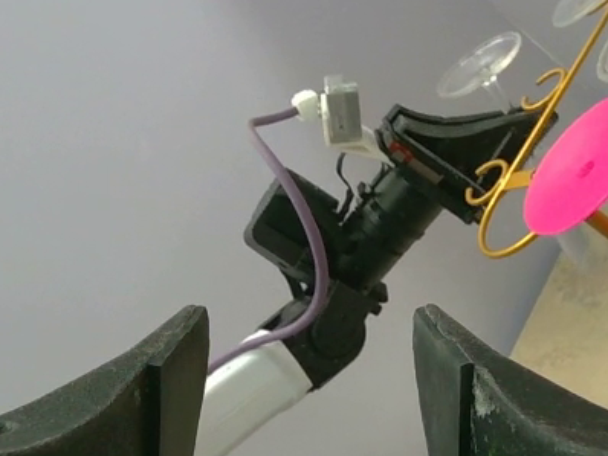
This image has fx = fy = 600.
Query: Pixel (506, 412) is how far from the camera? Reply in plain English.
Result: Looks like 0.080 meters.
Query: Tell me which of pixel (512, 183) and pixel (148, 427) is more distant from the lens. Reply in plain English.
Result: Pixel (512, 183) is more distant.
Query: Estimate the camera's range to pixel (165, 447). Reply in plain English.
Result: 0.104 meters or so.
